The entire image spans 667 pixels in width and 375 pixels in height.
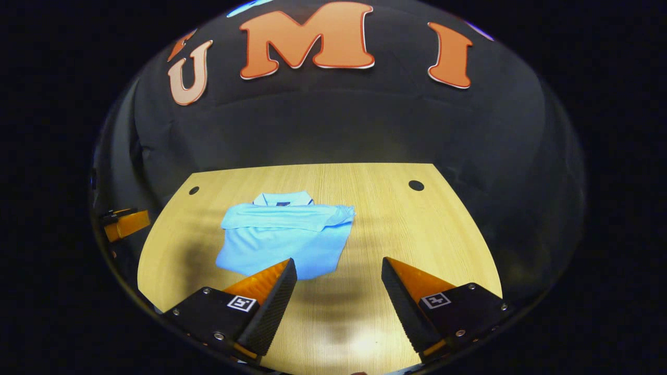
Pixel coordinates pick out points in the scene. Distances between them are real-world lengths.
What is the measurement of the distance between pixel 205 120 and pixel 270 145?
27.8 cm

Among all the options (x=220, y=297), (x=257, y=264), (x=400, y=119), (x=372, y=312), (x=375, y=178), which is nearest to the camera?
(x=220, y=297)

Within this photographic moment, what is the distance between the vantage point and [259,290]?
0.282 feet

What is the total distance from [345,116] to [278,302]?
49.2cm

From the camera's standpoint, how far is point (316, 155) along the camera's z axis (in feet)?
1.871

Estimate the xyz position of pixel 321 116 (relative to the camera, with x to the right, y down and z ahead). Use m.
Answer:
(-0.038, -0.248, 0.444)

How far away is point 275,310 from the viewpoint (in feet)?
0.250

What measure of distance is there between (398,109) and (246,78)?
45.1 centimetres

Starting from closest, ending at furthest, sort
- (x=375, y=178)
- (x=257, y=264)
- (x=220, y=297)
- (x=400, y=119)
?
(x=220, y=297)
(x=257, y=264)
(x=400, y=119)
(x=375, y=178)

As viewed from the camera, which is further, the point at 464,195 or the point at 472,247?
the point at 464,195

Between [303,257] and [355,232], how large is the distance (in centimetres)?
12.8

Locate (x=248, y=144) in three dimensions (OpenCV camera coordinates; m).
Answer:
(-0.299, -0.190, 0.511)

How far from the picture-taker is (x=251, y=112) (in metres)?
0.415

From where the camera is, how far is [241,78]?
1.032 ft

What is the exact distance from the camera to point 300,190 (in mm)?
488

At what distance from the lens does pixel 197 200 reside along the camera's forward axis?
1.524ft

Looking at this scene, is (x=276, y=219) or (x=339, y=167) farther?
(x=339, y=167)

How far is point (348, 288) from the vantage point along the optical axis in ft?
0.827

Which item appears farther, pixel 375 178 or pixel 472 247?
pixel 375 178

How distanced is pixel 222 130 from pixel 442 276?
76.9 centimetres

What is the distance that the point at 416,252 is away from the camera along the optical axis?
0.985ft

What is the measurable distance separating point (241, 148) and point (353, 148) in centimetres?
40.2

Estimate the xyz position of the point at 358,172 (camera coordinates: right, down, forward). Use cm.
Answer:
(8.2, -7.3, 55.4)
